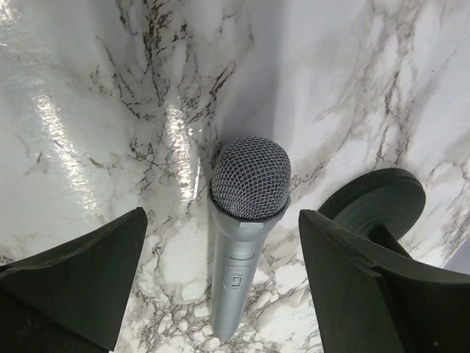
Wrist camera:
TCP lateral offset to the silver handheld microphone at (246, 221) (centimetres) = right: 1.1
